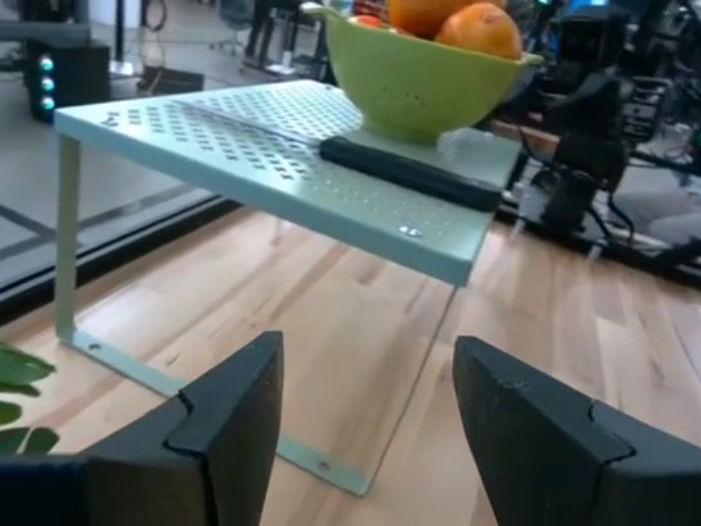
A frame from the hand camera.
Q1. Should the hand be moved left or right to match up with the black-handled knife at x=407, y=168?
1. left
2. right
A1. 2

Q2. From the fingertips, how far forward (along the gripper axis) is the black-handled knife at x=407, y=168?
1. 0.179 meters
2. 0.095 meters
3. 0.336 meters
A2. 1

